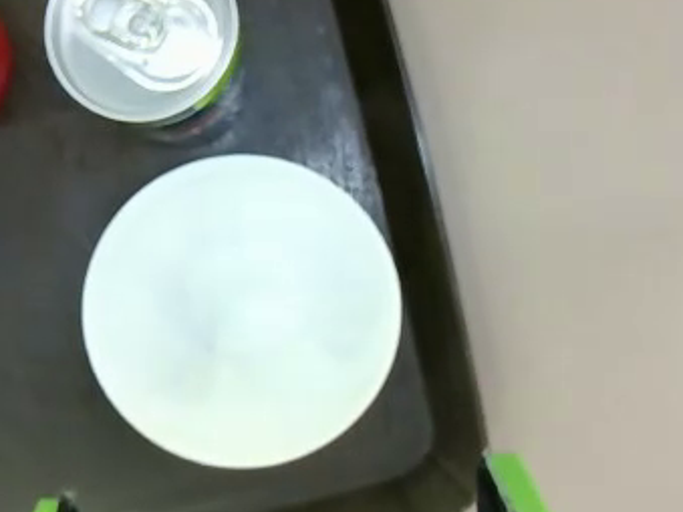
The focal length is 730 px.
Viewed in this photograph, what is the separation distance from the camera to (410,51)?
1.053 feet

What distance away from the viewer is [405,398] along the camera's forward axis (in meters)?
0.323

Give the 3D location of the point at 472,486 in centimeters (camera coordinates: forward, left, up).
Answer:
(30.7, -5.9, -10.0)

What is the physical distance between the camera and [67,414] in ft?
0.994

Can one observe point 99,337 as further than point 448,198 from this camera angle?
No

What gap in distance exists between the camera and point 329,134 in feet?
1.015

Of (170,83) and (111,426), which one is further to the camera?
(111,426)

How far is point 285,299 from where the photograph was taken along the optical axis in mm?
245

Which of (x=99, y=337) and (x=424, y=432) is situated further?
(x=424, y=432)

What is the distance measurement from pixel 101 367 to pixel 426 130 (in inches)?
6.93

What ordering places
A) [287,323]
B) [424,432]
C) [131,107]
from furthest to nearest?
[424,432] > [287,323] > [131,107]

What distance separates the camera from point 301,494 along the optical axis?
0.320 m

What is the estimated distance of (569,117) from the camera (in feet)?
1.126

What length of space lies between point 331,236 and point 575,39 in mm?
185

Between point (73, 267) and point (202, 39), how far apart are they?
14.1cm

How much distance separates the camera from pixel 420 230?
0.318 meters

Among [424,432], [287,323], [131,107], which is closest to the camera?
[131,107]

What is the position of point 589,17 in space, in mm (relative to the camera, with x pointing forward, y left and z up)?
(341, -127, 117)

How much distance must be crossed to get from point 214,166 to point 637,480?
0.300m

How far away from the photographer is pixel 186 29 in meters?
0.193

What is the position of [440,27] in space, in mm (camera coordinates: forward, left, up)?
(323, -47, 104)

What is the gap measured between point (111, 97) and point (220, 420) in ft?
0.392

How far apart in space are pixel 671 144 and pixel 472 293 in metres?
0.138
